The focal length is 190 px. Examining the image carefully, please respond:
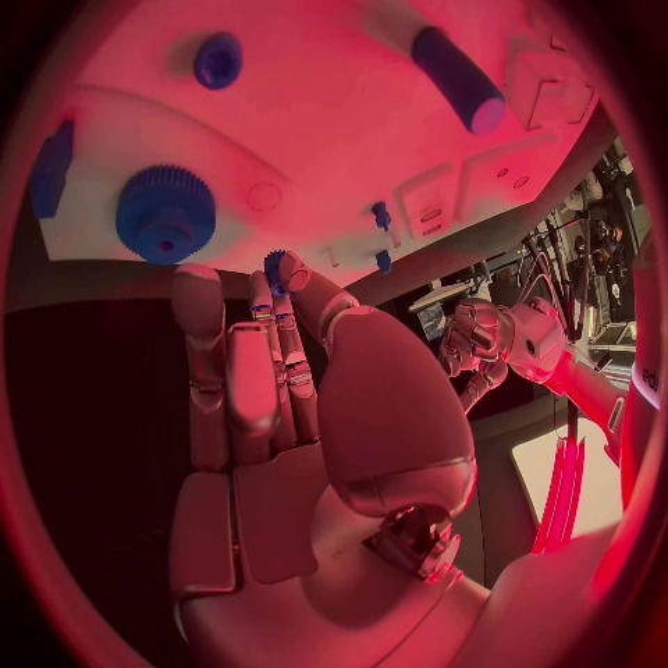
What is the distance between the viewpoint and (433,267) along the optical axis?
42.3cm

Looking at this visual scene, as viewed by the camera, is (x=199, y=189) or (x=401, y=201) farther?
(x=401, y=201)

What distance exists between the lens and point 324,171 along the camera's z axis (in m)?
0.096

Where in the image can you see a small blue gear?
(273, 269)

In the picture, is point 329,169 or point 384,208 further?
point 384,208

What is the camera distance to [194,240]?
8.9 centimetres

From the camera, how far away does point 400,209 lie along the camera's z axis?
16.2 centimetres

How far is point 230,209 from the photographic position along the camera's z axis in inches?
4.00

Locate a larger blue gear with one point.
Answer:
(167, 212)

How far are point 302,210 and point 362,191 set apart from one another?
1.88 inches

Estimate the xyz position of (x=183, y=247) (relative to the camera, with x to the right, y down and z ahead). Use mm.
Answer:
(-83, -40, 83)

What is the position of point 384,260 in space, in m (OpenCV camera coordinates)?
(0.078, -0.082, 0.246)

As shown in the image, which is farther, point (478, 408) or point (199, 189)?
point (478, 408)

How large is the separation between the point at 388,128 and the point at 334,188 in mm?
51

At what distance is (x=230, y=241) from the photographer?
0.428 ft

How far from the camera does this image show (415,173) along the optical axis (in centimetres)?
11.8

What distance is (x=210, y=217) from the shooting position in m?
0.086

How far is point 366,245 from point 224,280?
170 mm

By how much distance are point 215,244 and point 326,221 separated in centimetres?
9.4
